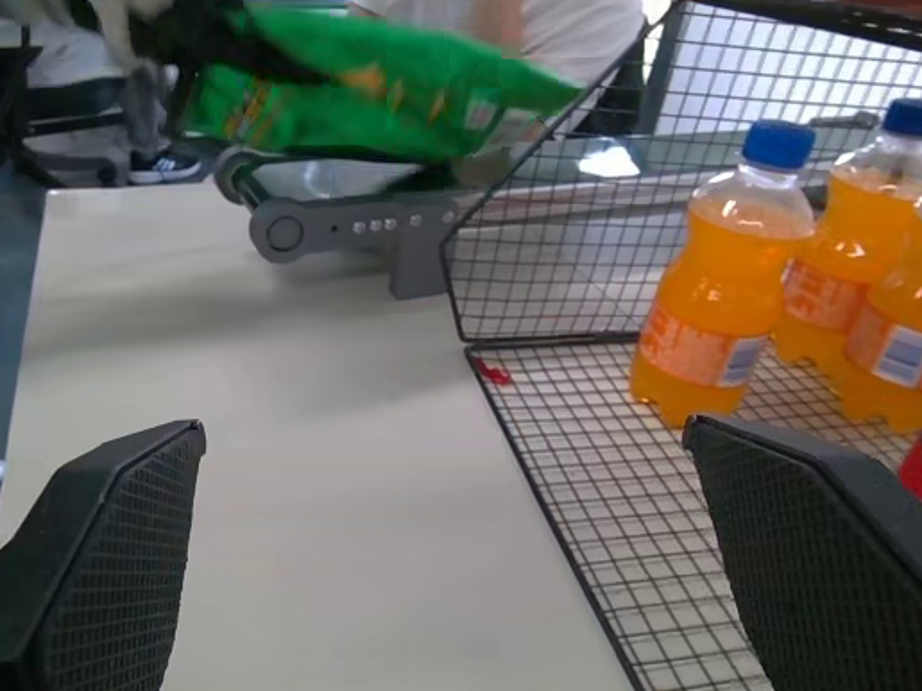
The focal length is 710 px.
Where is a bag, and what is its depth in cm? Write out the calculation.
Pixel: (412, 93)
Opposite edges: (375, 158), (390, 24)
Apparent size = √((390 − 375)² + (158 − 24)²) = 135 px
Real size ≈ 8.4 cm
Distance from the camera = focal length × real size / apparent size = 710 × 8.4 / 135 = 44.2 cm
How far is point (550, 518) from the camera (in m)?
0.329
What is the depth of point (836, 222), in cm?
40.5
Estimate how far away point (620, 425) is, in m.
0.393
